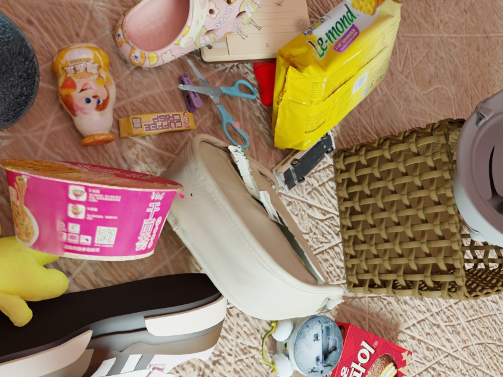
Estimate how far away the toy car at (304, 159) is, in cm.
77.8
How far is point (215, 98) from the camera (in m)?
0.712
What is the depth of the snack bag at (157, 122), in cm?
67.7
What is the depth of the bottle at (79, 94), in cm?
61.2
